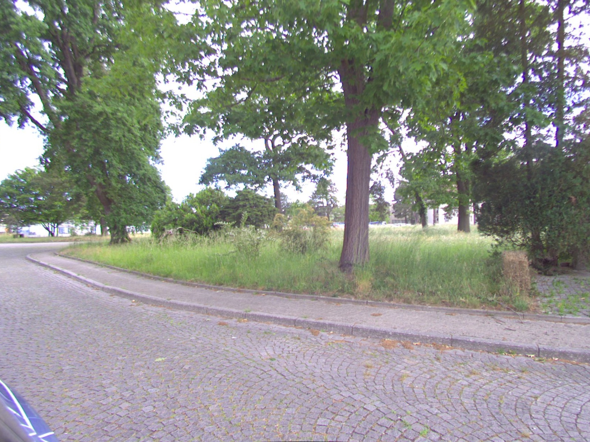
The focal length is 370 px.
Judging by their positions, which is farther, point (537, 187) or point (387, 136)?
point (537, 187)

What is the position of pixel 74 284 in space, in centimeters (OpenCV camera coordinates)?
(-635, 179, 1086)

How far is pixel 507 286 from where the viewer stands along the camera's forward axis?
251 inches

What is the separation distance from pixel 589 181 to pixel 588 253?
191cm

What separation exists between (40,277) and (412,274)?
12.0 m

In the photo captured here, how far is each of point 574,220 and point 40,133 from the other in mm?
31792

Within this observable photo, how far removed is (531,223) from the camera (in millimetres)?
8955

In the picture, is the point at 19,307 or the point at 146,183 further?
the point at 146,183

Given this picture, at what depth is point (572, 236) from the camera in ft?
28.0

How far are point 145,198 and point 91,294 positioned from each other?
18.8 m

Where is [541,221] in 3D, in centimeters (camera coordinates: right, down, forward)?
(605, 2, 884)

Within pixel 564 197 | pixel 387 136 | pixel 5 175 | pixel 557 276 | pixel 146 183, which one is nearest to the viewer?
pixel 387 136

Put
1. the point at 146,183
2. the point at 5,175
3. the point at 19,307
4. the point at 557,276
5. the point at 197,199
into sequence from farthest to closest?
the point at 5,175 > the point at 146,183 > the point at 197,199 > the point at 557,276 > the point at 19,307

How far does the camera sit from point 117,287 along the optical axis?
976 centimetres

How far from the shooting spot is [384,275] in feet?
27.0

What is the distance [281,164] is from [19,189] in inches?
2024

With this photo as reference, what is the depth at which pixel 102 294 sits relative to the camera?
30.1 feet

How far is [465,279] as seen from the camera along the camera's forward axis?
7.76 m

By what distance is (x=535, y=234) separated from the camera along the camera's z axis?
904cm

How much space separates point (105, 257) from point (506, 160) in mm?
15379

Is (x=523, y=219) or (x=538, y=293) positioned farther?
(x=523, y=219)

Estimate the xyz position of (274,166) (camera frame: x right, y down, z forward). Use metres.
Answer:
(-1.43, -3.72, 25.80)

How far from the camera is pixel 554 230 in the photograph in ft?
28.6
